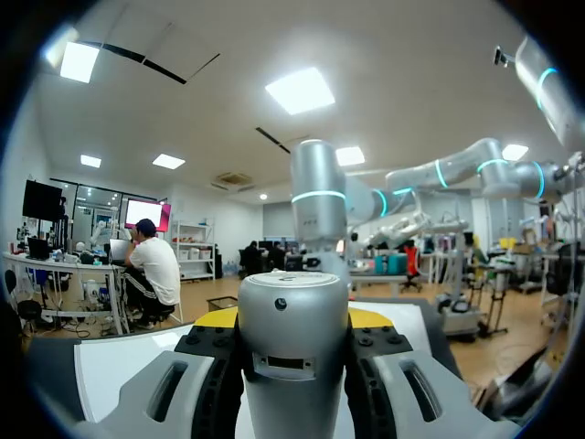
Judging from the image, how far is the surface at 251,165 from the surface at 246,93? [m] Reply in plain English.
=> The actual distance between the surface at 251,165 and the surface at 246,93 is close to 2.07 m.
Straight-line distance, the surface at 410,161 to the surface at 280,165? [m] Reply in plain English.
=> The actual distance between the surface at 410,161 and the surface at 280,165 is close to 2.66 m.
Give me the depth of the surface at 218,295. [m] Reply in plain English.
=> The picture puts the surface at 218,295 at a depth of 3.32 m.
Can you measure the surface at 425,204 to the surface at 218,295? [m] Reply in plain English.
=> In the real scene, the surface at 425,204 and the surface at 218,295 are separated by 4.98 m, point to point.
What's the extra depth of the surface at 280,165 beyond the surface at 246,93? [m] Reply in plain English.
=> The difference in camera distance, the surface at 280,165 minus the surface at 246,93, is 2.03 m.
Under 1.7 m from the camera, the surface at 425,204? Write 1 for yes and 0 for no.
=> 0
